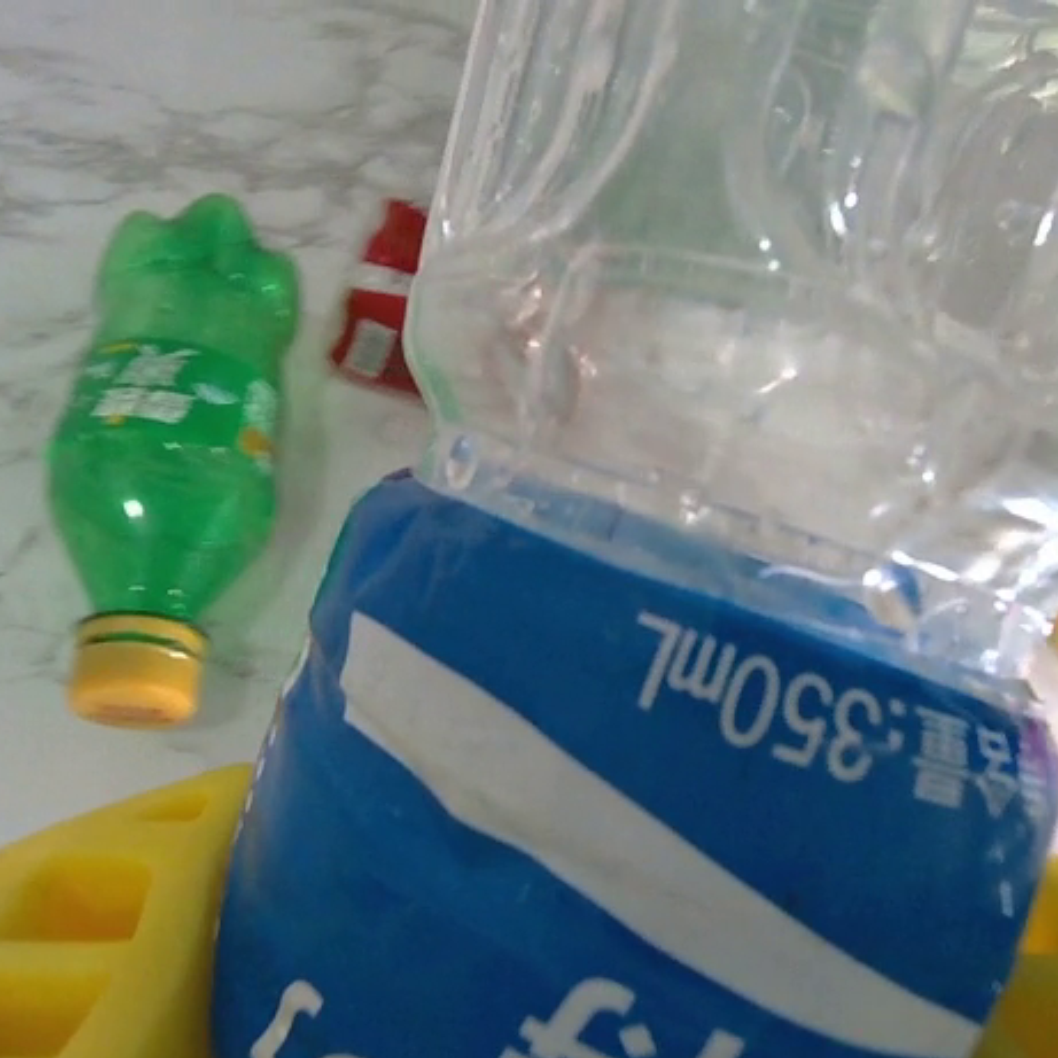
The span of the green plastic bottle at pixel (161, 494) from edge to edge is 0.055 m.
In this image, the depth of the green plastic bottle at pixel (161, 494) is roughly 0.229 m.
